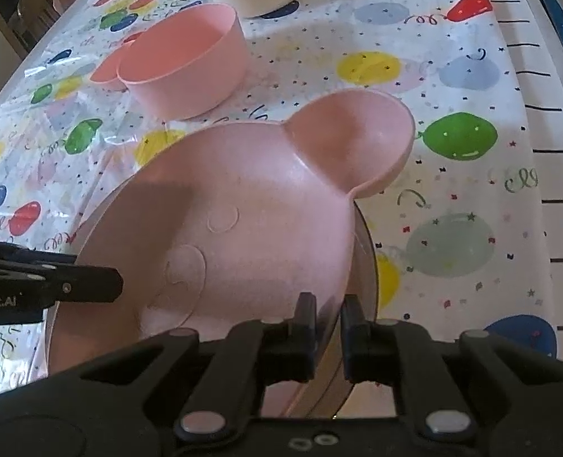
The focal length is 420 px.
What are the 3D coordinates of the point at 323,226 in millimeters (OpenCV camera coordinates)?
(17, -1, 174)

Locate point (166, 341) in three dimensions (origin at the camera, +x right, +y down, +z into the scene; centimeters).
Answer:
(-2.6, 2.5, 8.8)

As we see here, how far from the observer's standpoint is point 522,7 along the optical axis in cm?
29.6

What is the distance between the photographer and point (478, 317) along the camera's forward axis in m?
0.187

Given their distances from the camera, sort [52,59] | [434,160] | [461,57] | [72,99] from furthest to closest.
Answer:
[52,59]
[72,99]
[461,57]
[434,160]

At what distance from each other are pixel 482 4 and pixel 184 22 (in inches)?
10.86

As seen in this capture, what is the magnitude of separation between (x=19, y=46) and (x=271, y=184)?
2615 mm

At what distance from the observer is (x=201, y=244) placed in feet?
0.690

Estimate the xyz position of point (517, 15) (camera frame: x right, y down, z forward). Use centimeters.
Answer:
(20.7, -19.0, 29.1)

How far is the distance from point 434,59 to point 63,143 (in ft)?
1.217

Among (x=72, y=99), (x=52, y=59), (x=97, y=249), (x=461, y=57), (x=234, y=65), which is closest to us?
(x=97, y=249)

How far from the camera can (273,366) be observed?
9.3 cm

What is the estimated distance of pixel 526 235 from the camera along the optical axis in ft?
0.642

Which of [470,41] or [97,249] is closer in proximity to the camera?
[97,249]

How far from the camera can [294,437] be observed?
0.056m

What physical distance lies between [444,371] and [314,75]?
0.963 ft

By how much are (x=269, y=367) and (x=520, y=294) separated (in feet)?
0.498

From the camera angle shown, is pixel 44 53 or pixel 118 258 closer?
pixel 118 258

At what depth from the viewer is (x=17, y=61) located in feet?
6.439

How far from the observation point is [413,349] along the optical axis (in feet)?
0.269

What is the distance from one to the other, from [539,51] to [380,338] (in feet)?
0.978

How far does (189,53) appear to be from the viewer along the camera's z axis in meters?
0.374

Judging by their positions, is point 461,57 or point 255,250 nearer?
point 255,250
